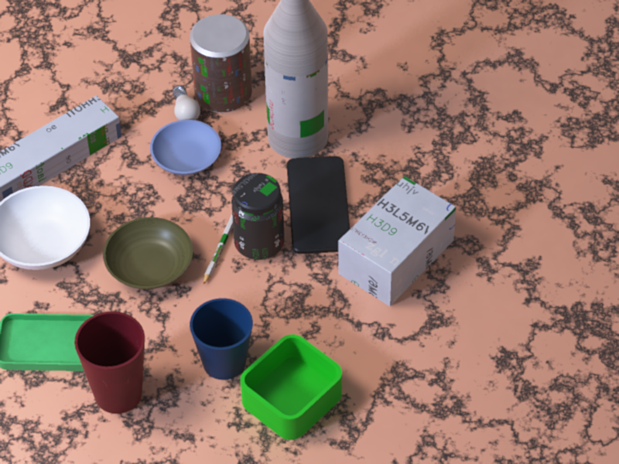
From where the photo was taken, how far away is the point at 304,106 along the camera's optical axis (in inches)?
90.83

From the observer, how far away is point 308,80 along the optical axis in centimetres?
227.3

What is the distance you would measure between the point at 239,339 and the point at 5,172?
14.71 inches

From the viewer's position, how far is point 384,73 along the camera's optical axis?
97.29 inches

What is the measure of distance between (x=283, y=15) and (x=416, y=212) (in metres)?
0.277

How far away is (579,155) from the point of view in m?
2.381

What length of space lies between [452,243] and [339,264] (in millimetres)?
145

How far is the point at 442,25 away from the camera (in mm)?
2523

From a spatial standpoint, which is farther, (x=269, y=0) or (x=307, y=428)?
(x=269, y=0)

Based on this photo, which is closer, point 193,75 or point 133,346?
point 133,346

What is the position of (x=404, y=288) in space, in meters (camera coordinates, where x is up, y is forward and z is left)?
(-0.066, 2.247, -0.111)

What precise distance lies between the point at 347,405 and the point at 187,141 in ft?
1.440

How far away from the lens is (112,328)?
2.124 meters

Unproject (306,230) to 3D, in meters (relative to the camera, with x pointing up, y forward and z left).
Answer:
(0.001, 2.301, 0.003)

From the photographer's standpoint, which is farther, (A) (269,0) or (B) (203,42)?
(A) (269,0)

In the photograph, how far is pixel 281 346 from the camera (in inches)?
85.11

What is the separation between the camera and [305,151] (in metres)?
2.372
